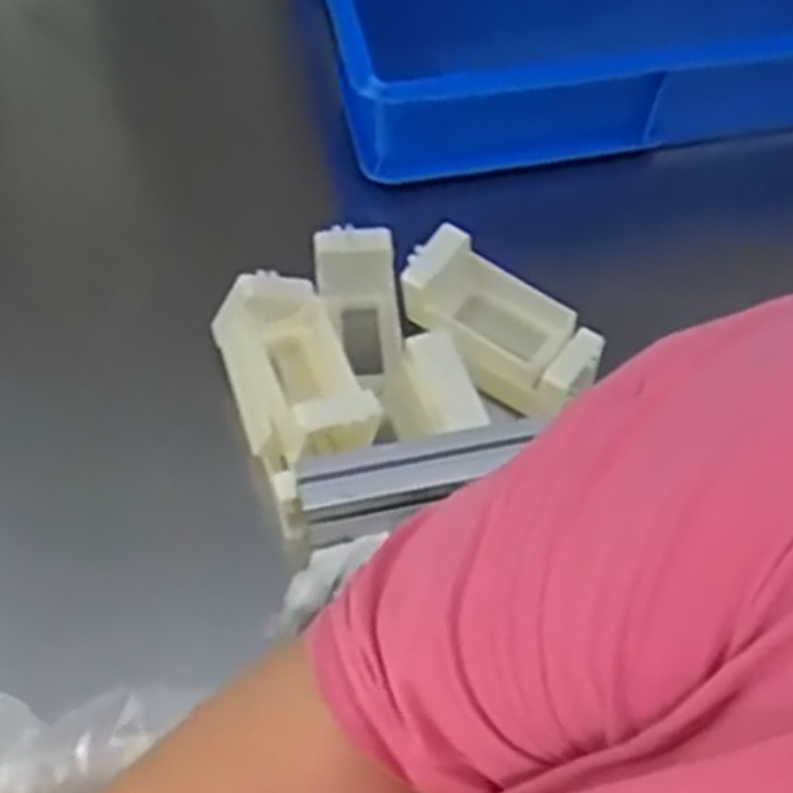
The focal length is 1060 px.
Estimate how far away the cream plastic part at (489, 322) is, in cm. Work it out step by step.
Opposite edges: (408, 258), (587, 387)
True span ≈ 14.3 cm
Apparent span = √((587 - 408)² + (387 - 258)²) = 221 px
Distance from the camera = focal length × true span / apparent span = 1060 × 14.3 / 221 = 68.6 cm
